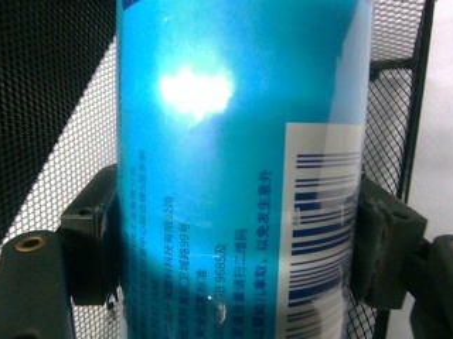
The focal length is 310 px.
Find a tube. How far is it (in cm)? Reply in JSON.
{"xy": [227, 141], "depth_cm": 5.7}
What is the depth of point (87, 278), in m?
0.07
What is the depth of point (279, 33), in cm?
5.4
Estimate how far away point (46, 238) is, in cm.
6.7
